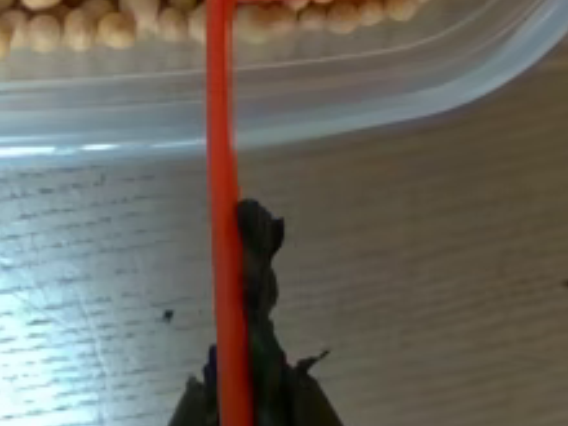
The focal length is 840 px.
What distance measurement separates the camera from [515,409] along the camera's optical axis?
25.3cm

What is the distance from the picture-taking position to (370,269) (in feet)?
0.736

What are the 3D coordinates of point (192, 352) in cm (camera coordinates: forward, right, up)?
(22.3, -2.5, -3.6)

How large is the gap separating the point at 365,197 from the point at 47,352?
0.090 meters

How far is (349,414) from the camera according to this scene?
242 mm

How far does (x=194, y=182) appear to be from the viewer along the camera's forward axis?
20.4cm

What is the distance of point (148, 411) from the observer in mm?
227

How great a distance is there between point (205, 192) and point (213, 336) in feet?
0.143

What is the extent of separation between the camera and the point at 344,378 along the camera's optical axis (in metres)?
0.237

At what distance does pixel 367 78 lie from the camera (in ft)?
0.434

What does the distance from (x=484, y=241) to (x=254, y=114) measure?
117mm

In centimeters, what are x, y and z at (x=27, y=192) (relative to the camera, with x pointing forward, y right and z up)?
(19.6, -6.1, 0.5)

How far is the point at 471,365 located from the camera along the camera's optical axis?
244mm

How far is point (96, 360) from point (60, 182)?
1.97 inches

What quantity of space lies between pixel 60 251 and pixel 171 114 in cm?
8.9

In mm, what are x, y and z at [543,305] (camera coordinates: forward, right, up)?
(241, 72, -25)

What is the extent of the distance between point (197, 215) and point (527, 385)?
11.2 centimetres

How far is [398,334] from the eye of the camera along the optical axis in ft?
0.769
